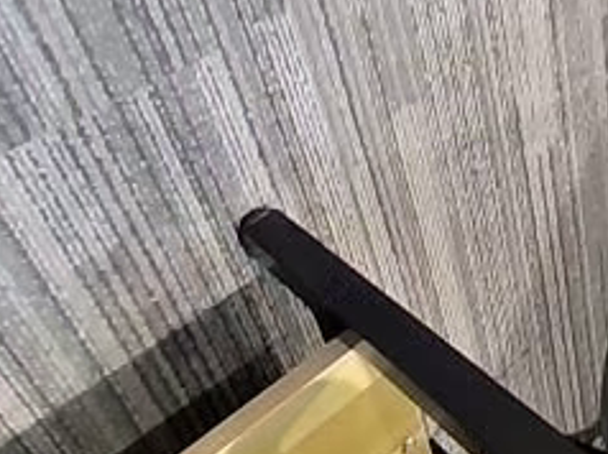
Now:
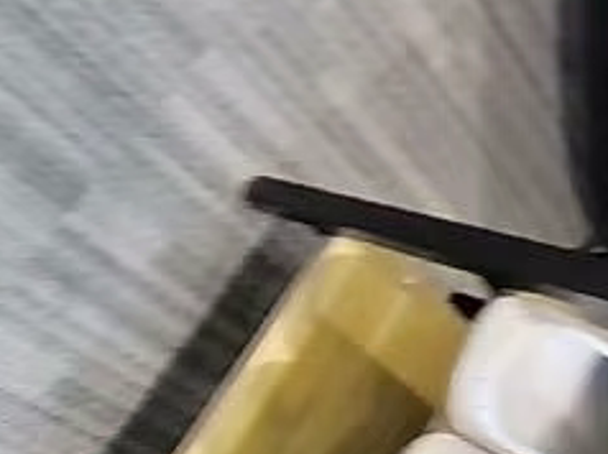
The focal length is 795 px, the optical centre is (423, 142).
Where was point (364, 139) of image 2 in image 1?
[415, 208]
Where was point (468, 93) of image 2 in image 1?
[551, 199]
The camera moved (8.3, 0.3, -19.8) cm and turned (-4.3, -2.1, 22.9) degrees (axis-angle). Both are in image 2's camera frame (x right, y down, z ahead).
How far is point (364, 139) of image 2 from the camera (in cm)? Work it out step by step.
Same point in image 1: (415, 208)
Lens distortion: small
With the camera's turn undone = (415, 208) rotated by (4.3, 2.1, -22.9) degrees = (458, 142)
Shift in x = 458 - 364 = 94 px
Pixels from centre = 458 - 423 = 35 px
Depth = (focal length * move right - pixels from centre * move ahead) / shift = (795 * 8.3 - 35 * (-19.8)) / 94 = (6598.5 - (-693)) / 94 = 7291.5 / 94 = 77.6 cm
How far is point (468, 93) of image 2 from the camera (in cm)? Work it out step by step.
Same point in image 1: (551, 199)
Lens distortion: small
With the camera's turn undone = (551, 199) rotated by (4.3, 2.1, -22.9) degrees = (581, 81)
Shift in x = 581 - 468 = 113 px
Pixels from centre = 581 - 423 = 158 px
Depth = (focal length * move right - pixels from centre * move ahead) / shift = (795 * 8.3 - 158 * (-19.8)) / 113 = (6598.5 - (-3128.4)) / 113 = 9726.9 / 113 = 86.1 cm
